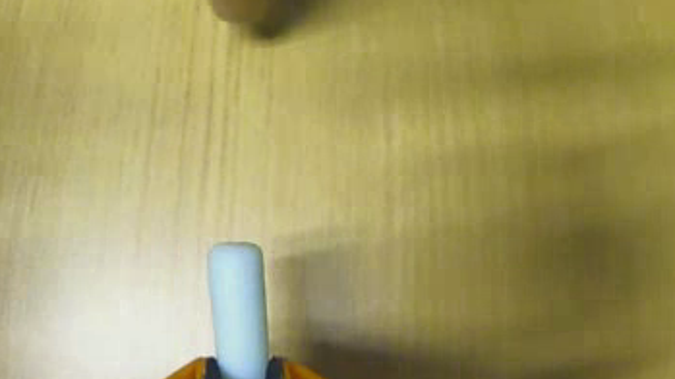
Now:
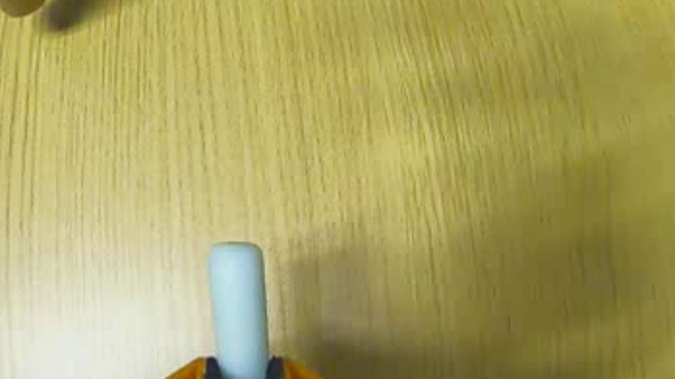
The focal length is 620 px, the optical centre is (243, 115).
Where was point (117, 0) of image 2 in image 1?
[332, 14]
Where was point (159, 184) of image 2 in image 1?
[381, 227]
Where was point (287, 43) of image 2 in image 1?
[518, 83]
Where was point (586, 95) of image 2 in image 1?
out of view
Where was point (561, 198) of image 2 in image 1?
out of view
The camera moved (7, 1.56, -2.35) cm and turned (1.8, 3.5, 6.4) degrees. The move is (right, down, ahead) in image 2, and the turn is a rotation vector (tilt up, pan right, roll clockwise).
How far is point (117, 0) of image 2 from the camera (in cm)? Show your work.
Same point in image 1: (332, 14)
Lens distortion: too large to triangulate
Depth by eye ≈ 26.2 cm
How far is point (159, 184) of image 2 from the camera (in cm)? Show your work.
Same point in image 1: (381, 227)
Lens distortion: too large to triangulate
Depth by eye ≈ 22.7 cm
